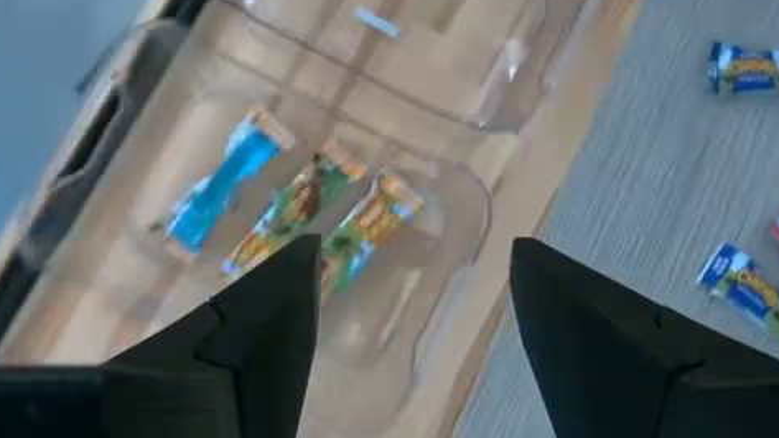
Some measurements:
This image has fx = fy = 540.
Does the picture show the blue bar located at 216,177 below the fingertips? No.
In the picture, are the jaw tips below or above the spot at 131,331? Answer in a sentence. The jaw tips appear above the spot at 131,331 in the picture.
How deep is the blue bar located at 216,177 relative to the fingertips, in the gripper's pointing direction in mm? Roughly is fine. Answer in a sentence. Projected onto the approach axis, the distance from the fingertips to the blue bar located at 216,177 comes to 273 mm.
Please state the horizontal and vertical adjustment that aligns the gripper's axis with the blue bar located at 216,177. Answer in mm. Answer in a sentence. Move the gripper 131 mm to the left and 83 mm down.
